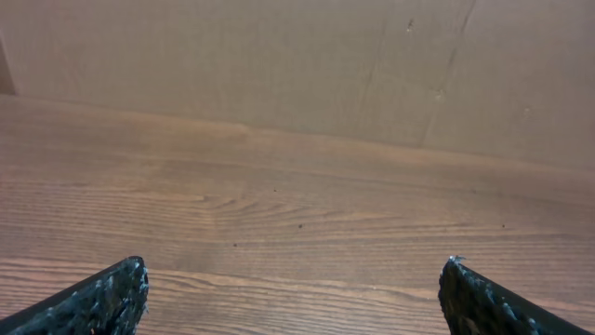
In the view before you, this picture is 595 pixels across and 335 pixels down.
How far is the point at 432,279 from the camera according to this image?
330 mm

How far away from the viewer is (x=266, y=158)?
1.660ft

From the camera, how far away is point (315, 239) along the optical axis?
0.356 m

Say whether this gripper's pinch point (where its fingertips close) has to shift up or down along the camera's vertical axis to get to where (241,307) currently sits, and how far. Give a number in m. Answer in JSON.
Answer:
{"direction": "down", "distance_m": 0.090}

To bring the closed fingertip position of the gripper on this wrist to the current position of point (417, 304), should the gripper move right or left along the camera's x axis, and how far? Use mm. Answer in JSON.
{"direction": "right", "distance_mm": 120}

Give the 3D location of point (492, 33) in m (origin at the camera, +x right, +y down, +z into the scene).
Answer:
(0.356, -0.247, 0.550)

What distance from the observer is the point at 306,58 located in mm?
563

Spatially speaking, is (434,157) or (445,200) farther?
(434,157)

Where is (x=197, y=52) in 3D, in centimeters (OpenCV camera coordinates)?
(-18.6, -21.3, 55.4)

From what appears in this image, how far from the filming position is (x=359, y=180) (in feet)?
1.615

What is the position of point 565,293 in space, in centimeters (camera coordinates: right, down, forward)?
(30.3, 14.2, 33.9)

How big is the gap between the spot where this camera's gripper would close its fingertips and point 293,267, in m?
0.231

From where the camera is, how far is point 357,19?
534 mm

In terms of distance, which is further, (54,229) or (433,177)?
(433,177)

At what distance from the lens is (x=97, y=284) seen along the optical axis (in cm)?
7.4

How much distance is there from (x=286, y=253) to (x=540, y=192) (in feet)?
1.668

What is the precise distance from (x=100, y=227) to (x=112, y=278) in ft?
0.978

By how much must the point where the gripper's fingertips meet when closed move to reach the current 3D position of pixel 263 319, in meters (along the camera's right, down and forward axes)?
(-0.029, 0.098, 0.167)

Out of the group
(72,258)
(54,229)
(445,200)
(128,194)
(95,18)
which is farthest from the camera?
(95,18)

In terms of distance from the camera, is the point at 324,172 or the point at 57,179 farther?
the point at 324,172

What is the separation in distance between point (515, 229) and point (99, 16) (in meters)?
0.755

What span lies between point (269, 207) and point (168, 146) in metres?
0.219

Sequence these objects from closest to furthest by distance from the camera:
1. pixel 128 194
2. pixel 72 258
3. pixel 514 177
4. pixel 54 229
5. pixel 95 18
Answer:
pixel 72 258 < pixel 54 229 < pixel 128 194 < pixel 95 18 < pixel 514 177

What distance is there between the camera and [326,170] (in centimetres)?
50.1

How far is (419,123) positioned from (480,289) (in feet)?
1.991

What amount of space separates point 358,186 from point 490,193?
0.791 ft

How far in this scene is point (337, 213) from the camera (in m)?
0.407
